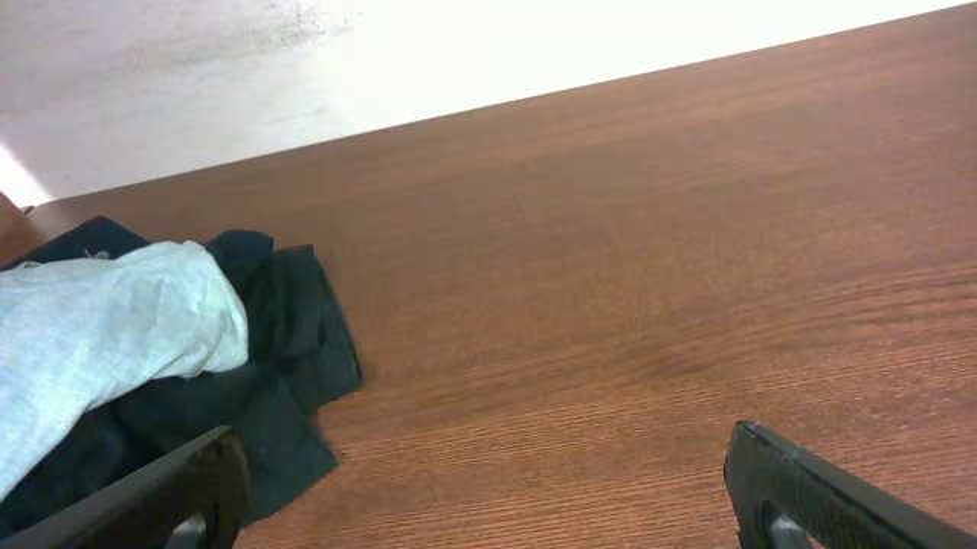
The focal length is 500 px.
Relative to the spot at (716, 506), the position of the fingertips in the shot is higher.
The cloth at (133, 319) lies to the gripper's left.
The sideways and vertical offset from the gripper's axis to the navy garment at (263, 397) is 135 mm to the left and 123 mm down.
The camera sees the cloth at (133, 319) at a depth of 270 mm.
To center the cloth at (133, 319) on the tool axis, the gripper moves 195 mm to the left and 68 mm down.
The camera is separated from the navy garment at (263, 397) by 295 mm.
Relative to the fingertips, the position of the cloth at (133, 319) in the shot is higher.
